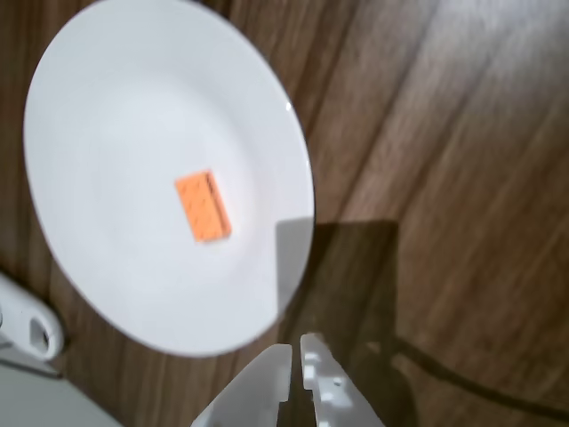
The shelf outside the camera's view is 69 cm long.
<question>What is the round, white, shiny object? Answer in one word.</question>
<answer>Plate</answer>
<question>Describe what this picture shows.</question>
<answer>A small orange block sits on a white plate on a dark brown wooden surface, with gripper fingers at the bottom edge and part of a white object at the lower left.</answer>
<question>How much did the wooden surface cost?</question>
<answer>The photo can't show what the wooden surface cost.</answer>
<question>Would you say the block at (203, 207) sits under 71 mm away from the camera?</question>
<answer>No</answer>
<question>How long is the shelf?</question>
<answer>69 cm</answer>
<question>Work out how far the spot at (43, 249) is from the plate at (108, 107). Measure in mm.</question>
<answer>148 mm</answer>
